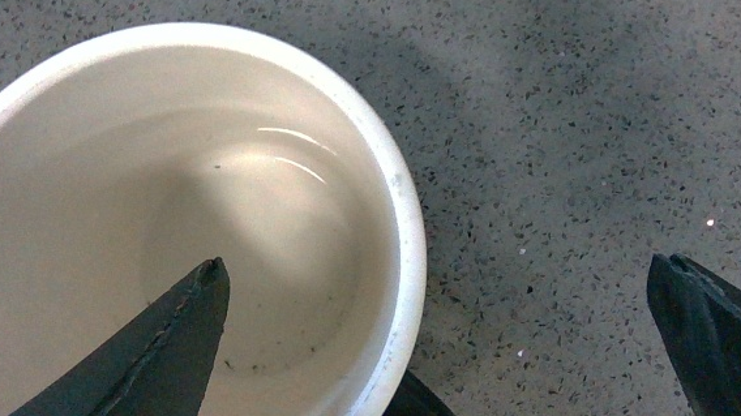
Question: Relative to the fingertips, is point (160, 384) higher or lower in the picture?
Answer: lower

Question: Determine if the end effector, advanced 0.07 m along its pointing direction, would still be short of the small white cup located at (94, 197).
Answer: no

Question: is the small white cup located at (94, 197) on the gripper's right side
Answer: no

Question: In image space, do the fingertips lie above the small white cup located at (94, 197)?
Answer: no

